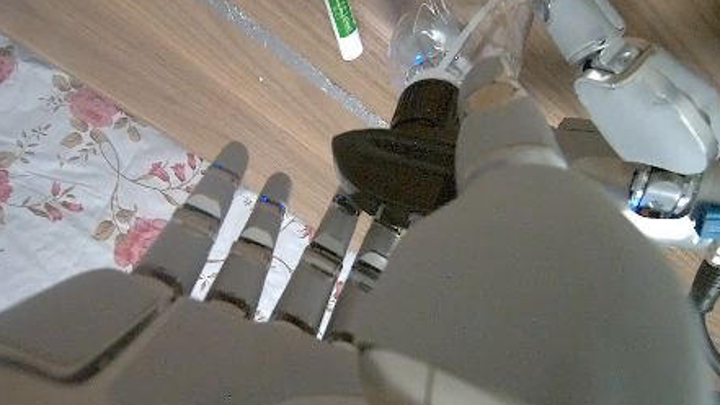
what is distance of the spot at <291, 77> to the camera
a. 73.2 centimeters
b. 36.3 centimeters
b.
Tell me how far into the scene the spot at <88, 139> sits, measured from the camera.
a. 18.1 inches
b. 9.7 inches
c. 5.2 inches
a.
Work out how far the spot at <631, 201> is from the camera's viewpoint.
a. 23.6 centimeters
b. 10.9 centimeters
a.
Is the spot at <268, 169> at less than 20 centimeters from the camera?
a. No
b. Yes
a.
